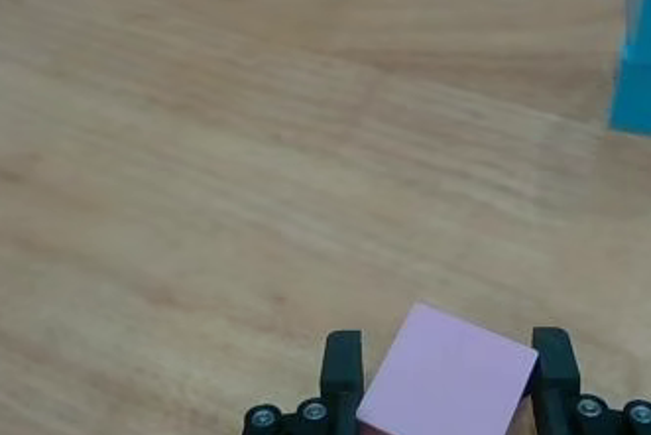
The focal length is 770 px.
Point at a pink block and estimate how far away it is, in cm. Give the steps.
Pixel: (443, 394)
Endpoints: (374, 380), (506, 432)
Span in the image = √((506 - 374)² + (432 - 380)²) = 142 px
Actual span ≈ 2.9 cm
Depth = focal length × actual span / span in the image = 770 × 2.9 / 142 = 15.7 cm
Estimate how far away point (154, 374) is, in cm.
20.2
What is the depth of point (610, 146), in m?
0.244
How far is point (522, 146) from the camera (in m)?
0.247
